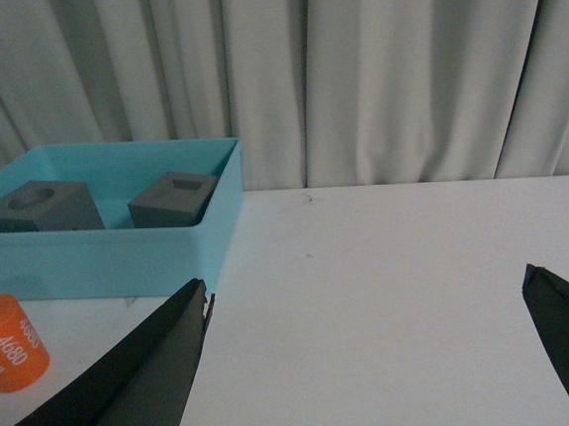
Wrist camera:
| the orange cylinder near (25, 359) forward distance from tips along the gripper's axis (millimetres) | 152 |
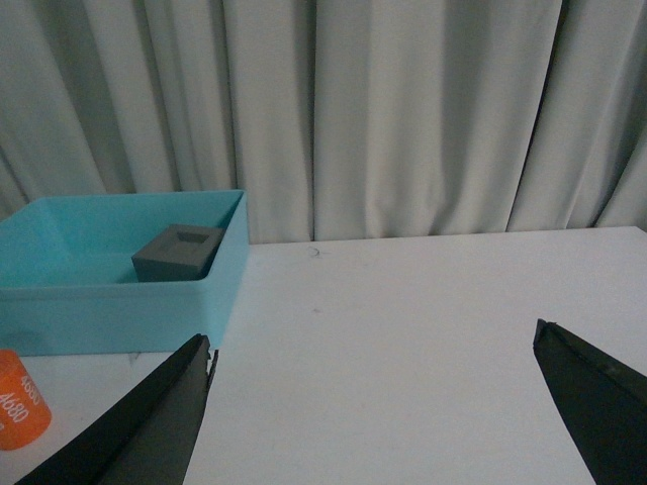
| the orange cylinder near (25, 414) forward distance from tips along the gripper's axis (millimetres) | 153 |
